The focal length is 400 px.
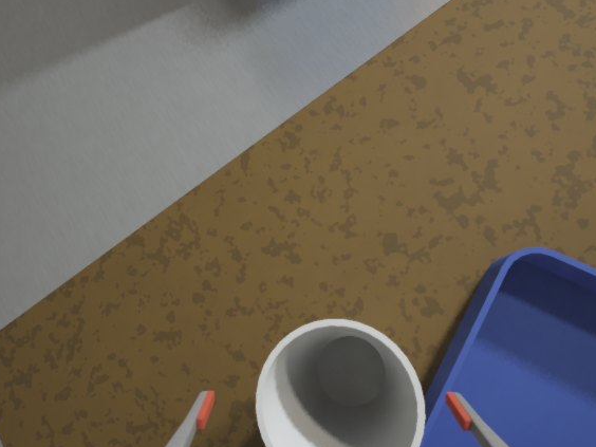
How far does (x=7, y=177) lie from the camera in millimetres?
1343

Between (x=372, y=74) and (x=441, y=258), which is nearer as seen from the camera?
(x=441, y=258)

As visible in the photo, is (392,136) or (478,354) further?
(392,136)

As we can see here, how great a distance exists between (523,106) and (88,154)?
1.317m

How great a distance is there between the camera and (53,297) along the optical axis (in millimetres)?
336

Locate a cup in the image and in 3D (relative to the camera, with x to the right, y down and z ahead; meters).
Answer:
[340, 405], at (0.029, 0.123, 0.271)

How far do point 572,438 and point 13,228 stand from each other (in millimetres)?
1516

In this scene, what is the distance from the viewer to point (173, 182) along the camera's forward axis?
4.012 feet

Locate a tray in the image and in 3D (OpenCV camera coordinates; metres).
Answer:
(537, 374), at (0.153, 0.097, 0.257)

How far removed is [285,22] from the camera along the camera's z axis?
1.264 meters

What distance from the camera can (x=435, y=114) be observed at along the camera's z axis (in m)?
0.308

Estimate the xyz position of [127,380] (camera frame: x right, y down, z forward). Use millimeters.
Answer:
(-132, 122, 310)

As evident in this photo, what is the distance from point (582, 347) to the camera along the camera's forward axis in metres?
0.256

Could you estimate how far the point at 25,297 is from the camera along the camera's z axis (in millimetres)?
1236

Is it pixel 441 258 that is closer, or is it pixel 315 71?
pixel 441 258

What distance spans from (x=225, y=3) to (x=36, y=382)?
130.6 centimetres

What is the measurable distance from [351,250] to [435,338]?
3.28 inches

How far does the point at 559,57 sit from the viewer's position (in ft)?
0.982

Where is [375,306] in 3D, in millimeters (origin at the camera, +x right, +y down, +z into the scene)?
(56, 60, 287)
